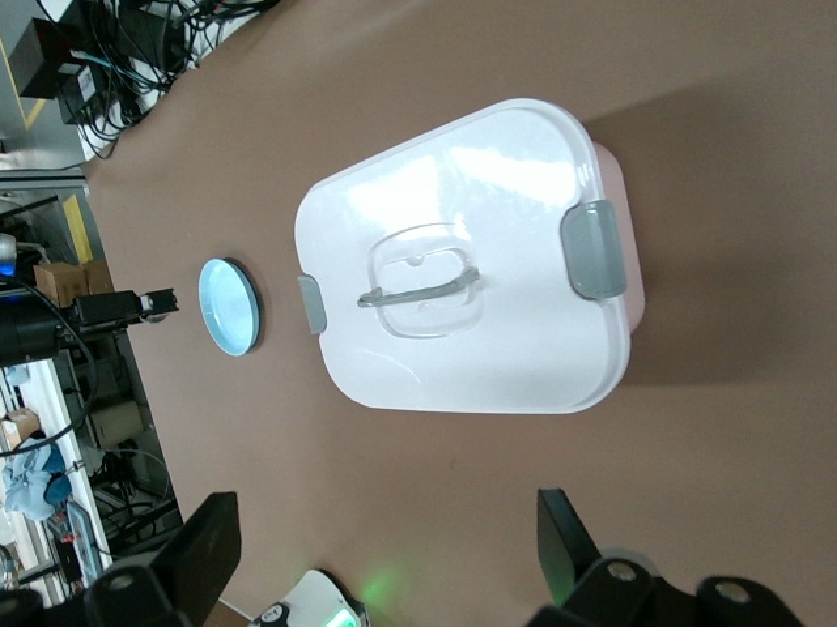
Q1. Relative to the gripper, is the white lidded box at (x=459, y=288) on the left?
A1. No.

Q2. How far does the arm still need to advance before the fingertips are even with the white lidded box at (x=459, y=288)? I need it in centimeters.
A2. 25.6 cm.

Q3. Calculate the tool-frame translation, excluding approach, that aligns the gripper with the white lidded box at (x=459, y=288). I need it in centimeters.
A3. Right: 4.4 cm and up: 5.3 cm.

